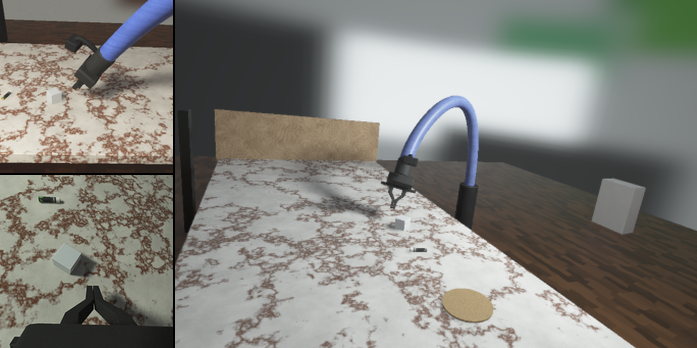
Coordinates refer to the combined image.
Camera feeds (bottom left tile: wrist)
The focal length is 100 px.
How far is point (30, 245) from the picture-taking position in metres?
0.186

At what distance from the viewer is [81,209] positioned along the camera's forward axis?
0.238 meters

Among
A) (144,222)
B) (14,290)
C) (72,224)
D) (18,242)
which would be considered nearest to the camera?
(14,290)

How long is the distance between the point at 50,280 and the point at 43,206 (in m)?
0.161

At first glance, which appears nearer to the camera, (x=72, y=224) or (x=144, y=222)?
(x=72, y=224)

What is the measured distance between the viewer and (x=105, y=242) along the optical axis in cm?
21.9

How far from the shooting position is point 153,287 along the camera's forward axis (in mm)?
205

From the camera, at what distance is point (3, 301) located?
149 millimetres

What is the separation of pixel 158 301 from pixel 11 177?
15.91 inches

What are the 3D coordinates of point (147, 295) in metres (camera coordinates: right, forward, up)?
(0.111, 0.197, -0.063)

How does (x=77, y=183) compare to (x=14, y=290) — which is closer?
(x=14, y=290)

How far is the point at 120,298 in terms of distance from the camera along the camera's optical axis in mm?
185

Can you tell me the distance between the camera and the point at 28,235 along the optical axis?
0.628 feet

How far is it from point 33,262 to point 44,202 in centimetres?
14.1

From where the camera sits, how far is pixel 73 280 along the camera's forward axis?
0.590ft

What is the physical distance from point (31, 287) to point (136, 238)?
9.25 inches

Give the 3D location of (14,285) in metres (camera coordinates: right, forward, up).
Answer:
(-0.114, 0.158, -0.038)
